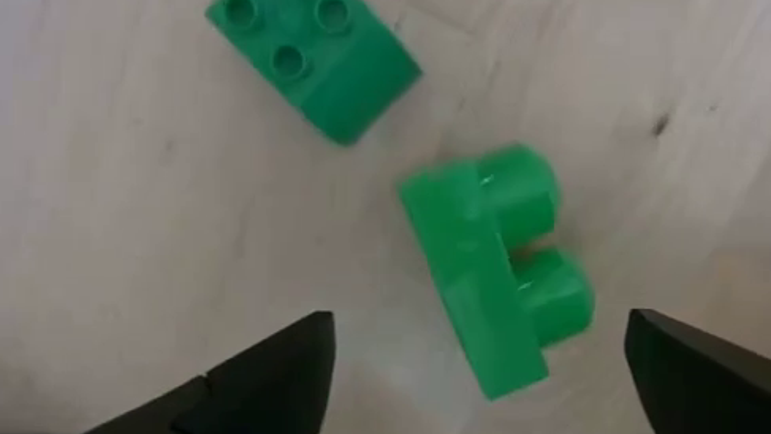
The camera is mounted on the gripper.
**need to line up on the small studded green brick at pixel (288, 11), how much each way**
left by 4.6 cm, up by 6.5 cm

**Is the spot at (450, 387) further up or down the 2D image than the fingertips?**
down

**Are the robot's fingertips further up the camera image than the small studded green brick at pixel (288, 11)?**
no

